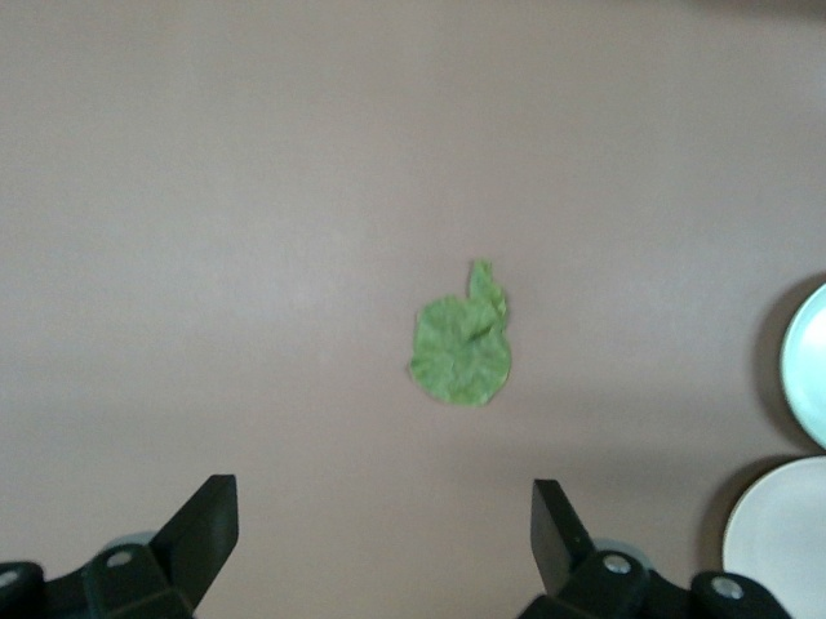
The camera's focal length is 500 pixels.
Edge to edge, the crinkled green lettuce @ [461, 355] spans 9.3 centimeters.
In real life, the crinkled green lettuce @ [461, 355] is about 15.1 centimeters long.
